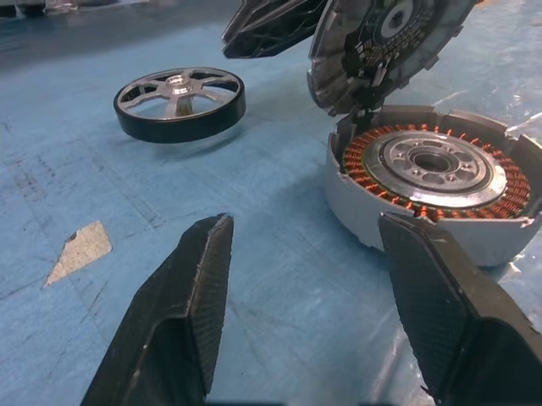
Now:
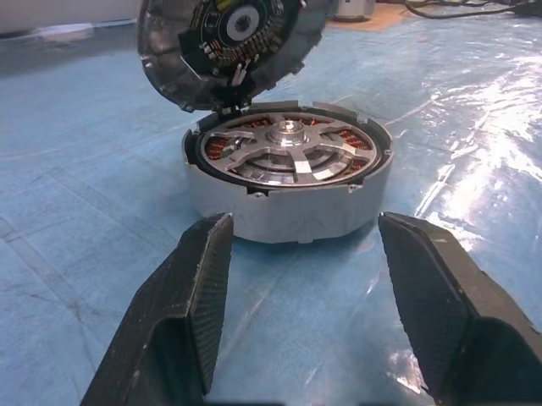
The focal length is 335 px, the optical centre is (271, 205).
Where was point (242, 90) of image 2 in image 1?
[379, 91]
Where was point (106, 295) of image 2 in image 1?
[257, 294]
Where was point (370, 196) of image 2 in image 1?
[533, 227]
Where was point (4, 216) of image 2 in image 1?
[144, 200]
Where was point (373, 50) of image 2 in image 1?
[479, 34]
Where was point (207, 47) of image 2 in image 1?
[360, 47]
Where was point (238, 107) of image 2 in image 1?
[371, 109]
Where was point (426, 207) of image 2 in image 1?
out of view
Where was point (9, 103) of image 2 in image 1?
[119, 78]
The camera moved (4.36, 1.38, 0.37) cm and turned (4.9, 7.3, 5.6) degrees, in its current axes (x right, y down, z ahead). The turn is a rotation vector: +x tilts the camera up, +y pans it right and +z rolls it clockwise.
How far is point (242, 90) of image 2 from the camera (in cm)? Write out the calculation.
Match in image 1: (379, 91)
Lens distortion: small
With the camera's turn undone = (379, 91) rotated by (-4.9, -7.3, -5.6) degrees = (322, 118)
Shift in x = 322 − 242 = 80 px
Pixels from centre = 322 − 271 = 51 px
Depth = (focal length × move right − pixels from centre × move ahead) ÷ shift = (335 × 4.36 − 51 × 0.37) ÷ 80 = (1460.6 − 18.87) ÷ 80 = 1441.73 ÷ 80 = 18.0 cm
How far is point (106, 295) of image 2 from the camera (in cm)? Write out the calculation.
Match in image 1: (257, 294)
Lens distortion: small
With the camera's turn undone = (257, 294) rotated by (-4.9, -7.3, -5.6) degrees = (223, 330)
Shift in x = 223 − 106 = 117 px
Pixels from centre = 223 − 271 = -48 px
Depth = (focal length × move right − pixels from centre × move ahead) ÷ shift = (335 × 4.36 − (-48) × 0.37) ÷ 117 = (1460.6 − (-17.76)) ÷ 117 = 1478.36 ÷ 117 = 12.6 cm
